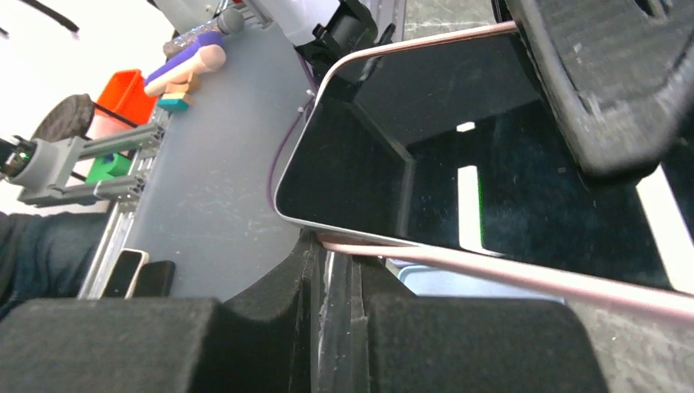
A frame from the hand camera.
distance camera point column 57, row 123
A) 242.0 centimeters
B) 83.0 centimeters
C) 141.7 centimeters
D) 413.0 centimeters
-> C
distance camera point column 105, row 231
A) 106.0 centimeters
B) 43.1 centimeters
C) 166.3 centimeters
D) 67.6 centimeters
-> D
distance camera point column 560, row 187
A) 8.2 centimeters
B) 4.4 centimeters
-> A
